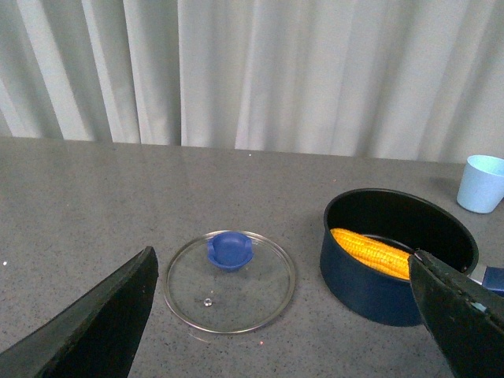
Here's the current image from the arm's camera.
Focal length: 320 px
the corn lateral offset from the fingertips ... right 14.1cm
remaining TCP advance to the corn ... 20.8cm
